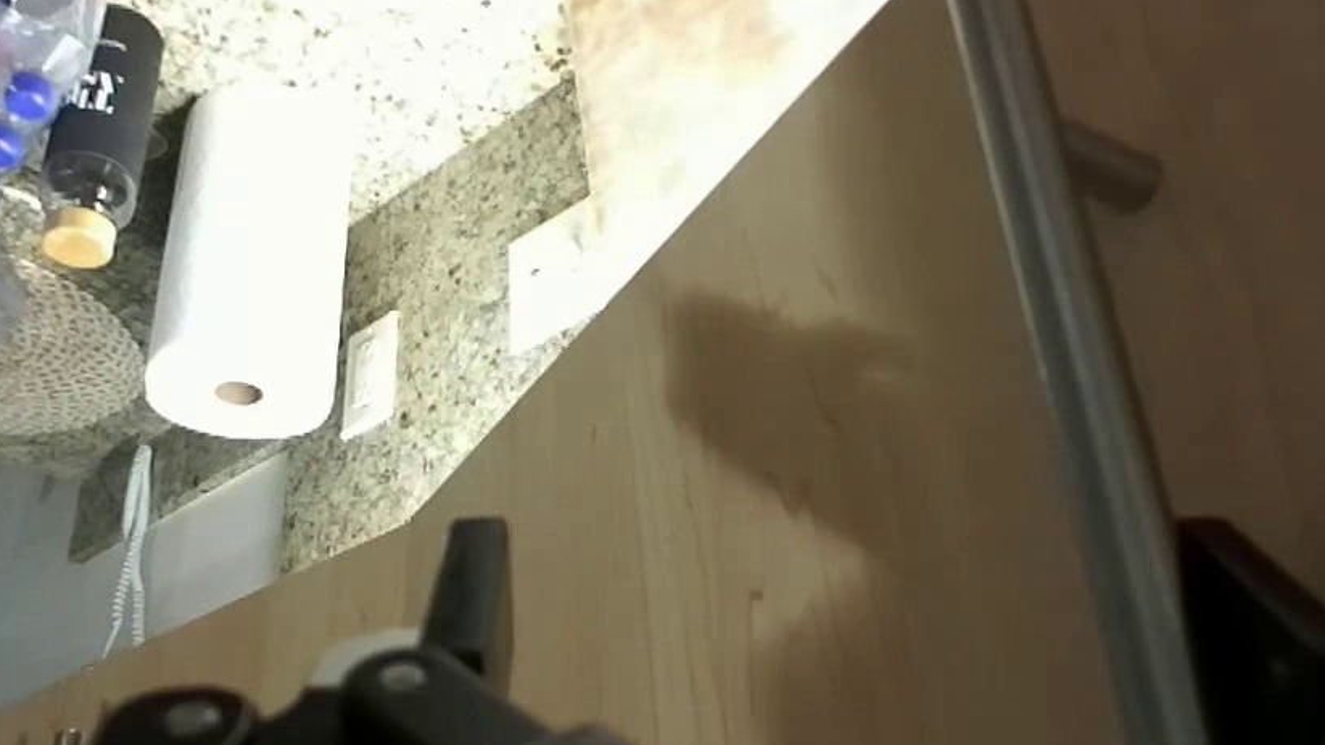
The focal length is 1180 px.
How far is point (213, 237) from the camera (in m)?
1.00
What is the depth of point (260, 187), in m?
1.03
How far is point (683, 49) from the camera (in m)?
0.89
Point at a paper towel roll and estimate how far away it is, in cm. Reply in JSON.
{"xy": [240, 375], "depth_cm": 98.1}
